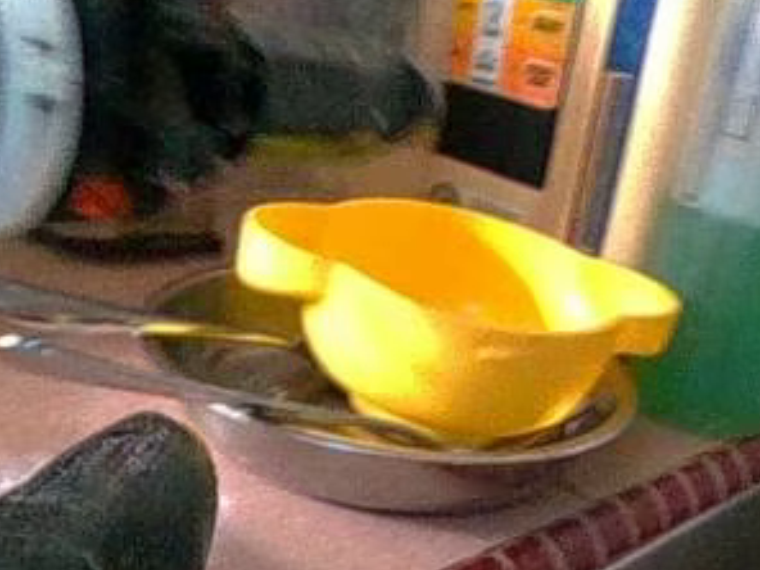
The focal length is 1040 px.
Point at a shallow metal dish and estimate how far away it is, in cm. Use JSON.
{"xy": [358, 471], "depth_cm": 28.9}
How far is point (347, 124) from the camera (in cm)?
24.4
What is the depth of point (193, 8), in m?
0.20
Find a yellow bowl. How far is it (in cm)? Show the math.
Location: (466, 324)
Edges: (241, 246), (601, 374)
Apparent size = sqrt((601 - 241)^2 + (374 - 246)^2) = 382 px
Actual size: about 11.9 cm
Depth = focal length * actual size / apparent size = 1040 * 11.9 / 382 = 32.4 cm
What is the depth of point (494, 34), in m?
0.43
